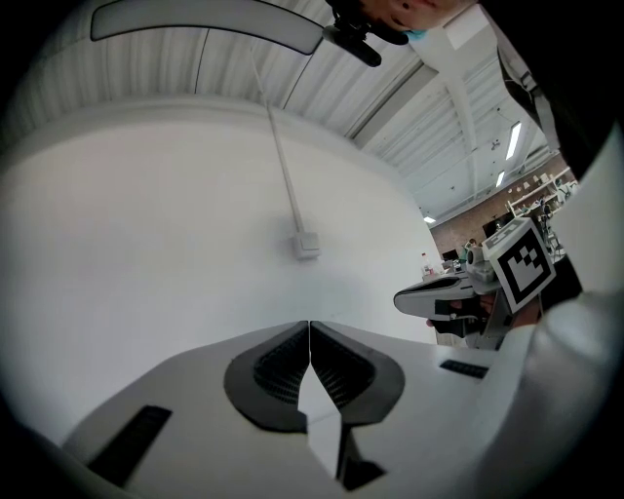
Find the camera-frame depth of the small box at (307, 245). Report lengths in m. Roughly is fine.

About 0.49 m.

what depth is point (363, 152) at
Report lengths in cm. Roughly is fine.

Roughly 141 cm from the viewpoint.

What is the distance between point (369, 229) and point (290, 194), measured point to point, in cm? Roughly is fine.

About 49 cm.

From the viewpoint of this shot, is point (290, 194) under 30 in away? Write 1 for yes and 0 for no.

1

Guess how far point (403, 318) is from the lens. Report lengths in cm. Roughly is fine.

It's about 69 cm away.

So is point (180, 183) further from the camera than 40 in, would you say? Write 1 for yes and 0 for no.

0

